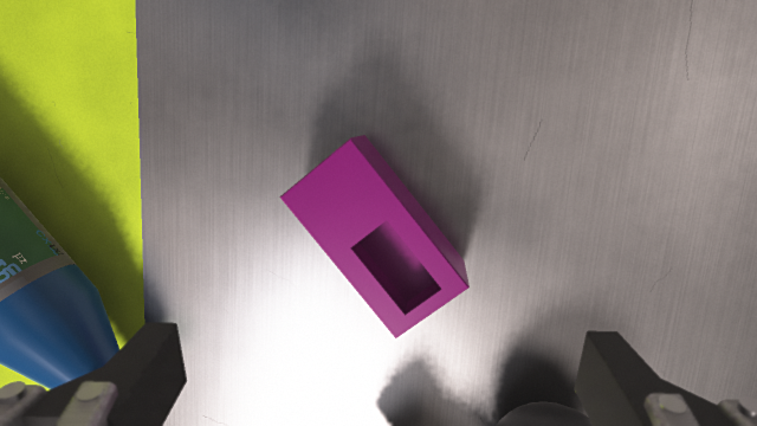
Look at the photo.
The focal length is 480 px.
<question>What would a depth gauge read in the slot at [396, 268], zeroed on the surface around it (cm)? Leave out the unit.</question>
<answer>1.3</answer>
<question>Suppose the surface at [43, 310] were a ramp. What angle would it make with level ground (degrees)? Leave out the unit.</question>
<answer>50</answer>
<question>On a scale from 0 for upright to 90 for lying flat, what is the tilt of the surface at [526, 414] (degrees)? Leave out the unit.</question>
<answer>6</answer>
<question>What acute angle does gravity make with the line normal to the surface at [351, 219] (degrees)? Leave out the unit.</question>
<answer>0</answer>
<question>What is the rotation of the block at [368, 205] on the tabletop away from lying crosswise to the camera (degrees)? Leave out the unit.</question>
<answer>51</answer>
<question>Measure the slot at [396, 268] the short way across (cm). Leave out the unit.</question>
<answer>1.7</answer>
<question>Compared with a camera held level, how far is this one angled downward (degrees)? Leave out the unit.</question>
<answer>77</answer>
